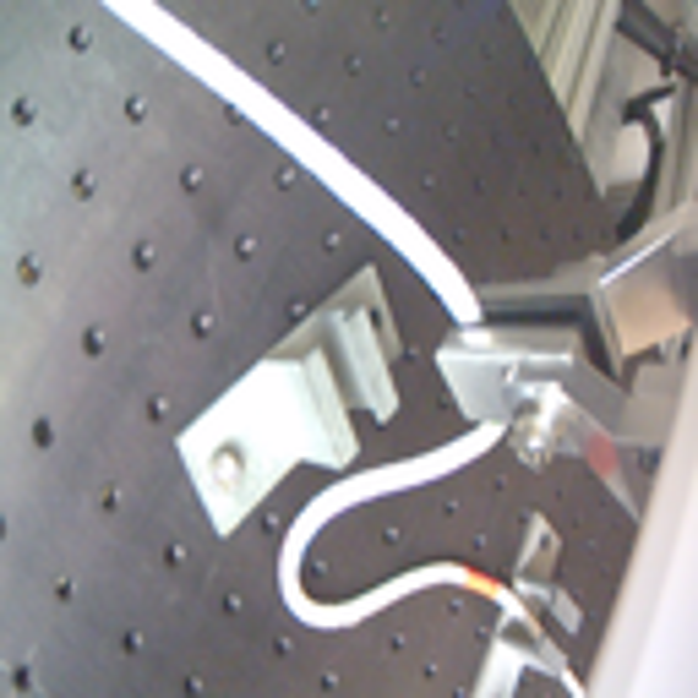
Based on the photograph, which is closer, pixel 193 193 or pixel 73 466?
pixel 73 466

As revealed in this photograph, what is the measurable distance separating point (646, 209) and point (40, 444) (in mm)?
615

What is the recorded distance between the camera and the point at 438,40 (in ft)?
0.81

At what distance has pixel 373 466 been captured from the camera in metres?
0.22

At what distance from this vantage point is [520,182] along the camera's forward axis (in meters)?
0.28

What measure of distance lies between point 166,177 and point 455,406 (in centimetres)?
13.9

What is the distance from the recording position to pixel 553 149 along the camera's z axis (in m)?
0.30

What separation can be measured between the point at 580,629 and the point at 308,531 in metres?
0.21

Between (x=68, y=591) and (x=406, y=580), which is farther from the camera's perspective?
(x=406, y=580)

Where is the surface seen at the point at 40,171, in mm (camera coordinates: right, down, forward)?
(-86, -39, 147)

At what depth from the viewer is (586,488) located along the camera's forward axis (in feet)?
1.03

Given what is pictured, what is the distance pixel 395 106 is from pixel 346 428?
10.7 cm

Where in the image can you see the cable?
[308,520]

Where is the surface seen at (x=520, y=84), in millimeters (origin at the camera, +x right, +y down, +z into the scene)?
(91, -104, 280)

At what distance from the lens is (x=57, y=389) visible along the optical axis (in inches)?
5.90

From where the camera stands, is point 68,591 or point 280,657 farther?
point 280,657

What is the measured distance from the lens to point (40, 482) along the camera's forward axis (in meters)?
0.15

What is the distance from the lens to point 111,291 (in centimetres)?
16.0

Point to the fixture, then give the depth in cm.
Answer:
(286, 411), 18.7 cm
